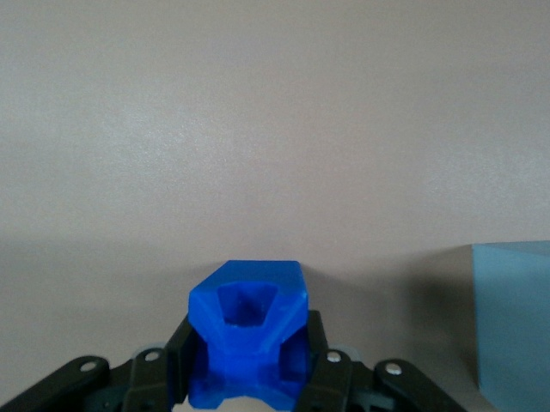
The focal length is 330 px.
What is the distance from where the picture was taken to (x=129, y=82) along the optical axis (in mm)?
209

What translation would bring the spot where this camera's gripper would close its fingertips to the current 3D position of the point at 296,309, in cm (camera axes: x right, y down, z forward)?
(1.6, -1.5, -3.1)

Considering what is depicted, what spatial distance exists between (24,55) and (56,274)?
0.14 metres

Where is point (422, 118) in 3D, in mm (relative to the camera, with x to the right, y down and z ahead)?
(88, -54, 202)

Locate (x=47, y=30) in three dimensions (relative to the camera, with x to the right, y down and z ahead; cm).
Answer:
(-14.9, -11.4, 21.1)

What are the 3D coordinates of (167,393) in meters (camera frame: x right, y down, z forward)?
(-0.030, 0.051, 0.089)

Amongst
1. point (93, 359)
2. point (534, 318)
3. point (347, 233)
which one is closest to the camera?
point (93, 359)

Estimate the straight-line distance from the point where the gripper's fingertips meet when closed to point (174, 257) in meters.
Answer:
0.08

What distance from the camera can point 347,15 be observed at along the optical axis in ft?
0.67

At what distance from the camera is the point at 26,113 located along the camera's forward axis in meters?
0.21

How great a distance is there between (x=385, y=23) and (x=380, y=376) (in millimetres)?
199

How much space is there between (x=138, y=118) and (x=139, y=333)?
134 millimetres

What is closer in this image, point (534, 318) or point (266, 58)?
point (534, 318)

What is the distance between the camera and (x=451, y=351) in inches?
7.75

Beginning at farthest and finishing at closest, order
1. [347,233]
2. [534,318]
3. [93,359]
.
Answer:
[347,233] > [534,318] > [93,359]

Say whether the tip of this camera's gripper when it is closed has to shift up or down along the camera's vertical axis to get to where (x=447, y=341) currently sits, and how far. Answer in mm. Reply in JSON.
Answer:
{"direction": "down", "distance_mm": 28}

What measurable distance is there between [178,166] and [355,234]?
0.384 ft

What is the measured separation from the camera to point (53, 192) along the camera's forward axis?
0.682ft

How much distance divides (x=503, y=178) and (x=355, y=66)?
0.372ft

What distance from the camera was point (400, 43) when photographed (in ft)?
0.67

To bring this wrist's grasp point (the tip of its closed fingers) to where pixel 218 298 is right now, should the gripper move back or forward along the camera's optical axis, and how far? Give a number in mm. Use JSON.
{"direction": "back", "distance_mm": 24}

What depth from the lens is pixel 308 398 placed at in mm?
81

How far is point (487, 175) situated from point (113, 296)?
0.24 meters

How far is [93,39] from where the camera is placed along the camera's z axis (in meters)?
0.21

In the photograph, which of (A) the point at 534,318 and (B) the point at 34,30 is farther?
(B) the point at 34,30

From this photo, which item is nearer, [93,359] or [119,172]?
[93,359]

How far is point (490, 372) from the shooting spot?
18.4 cm
